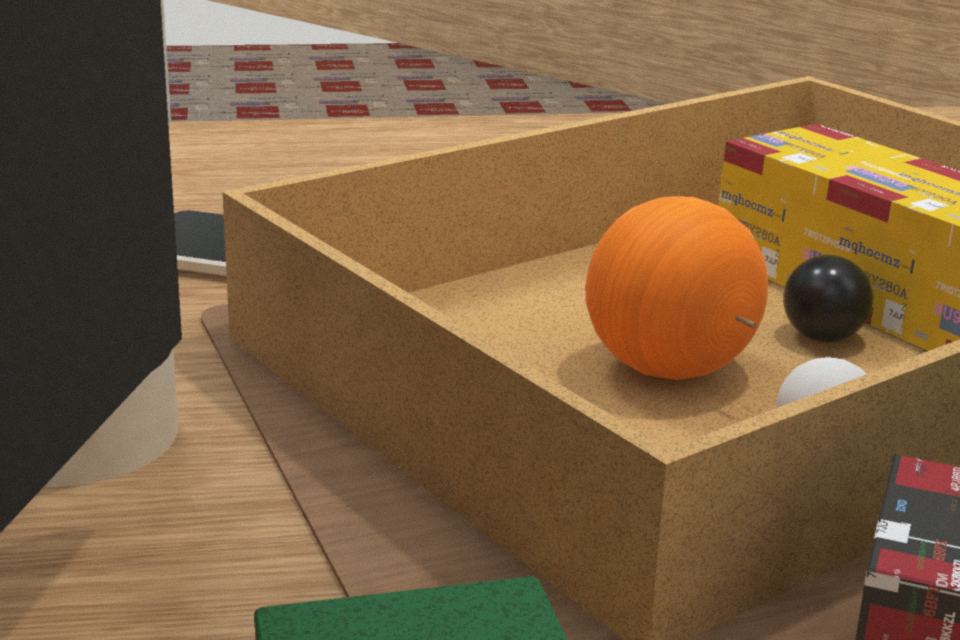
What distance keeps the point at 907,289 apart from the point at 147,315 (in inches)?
14.93

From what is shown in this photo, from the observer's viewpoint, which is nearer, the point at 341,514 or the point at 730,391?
the point at 341,514

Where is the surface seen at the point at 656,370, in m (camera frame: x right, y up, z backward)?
(0.079, -0.023, -0.648)

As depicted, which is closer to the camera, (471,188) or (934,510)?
(934,510)

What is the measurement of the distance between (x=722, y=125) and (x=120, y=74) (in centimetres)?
46.5

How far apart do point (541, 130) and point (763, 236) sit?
0.13m

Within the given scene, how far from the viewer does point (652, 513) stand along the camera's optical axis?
468 millimetres

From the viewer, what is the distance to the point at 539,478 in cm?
51.6

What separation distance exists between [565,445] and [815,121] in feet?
1.50

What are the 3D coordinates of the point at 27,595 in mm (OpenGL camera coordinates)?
(-160, -98, -515)

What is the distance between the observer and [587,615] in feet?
1.67

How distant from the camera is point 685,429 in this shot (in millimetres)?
628

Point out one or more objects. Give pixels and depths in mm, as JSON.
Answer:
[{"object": "ball", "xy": [828, 298], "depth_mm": 688}]

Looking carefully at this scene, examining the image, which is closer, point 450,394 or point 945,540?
point 945,540

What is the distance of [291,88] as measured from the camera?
4.53m

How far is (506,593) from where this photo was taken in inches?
17.87

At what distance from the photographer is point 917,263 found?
27.48 inches

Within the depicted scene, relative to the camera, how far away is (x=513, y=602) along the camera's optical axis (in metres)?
0.45
